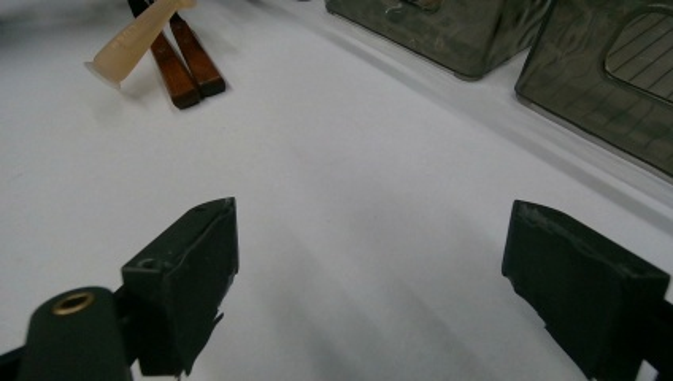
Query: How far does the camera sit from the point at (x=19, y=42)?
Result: ~27.4 cm.
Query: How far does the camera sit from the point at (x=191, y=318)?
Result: ~6.7 cm.
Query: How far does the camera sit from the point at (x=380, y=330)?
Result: ~12.0 cm.
